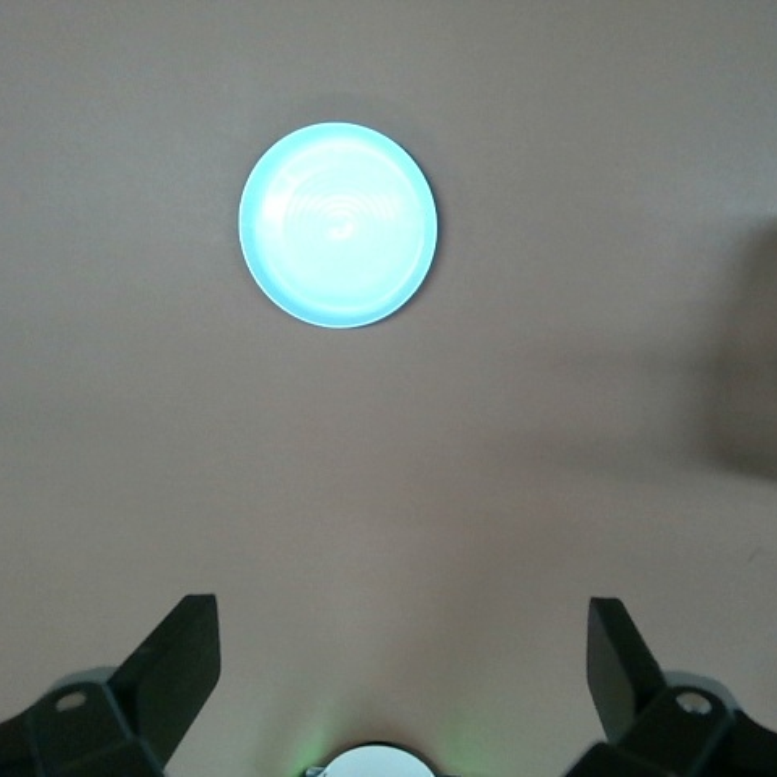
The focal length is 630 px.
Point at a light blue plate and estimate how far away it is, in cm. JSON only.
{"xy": [337, 211], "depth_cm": 58.4}
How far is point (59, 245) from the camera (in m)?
0.609
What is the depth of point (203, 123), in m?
0.581
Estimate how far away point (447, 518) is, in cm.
65.7
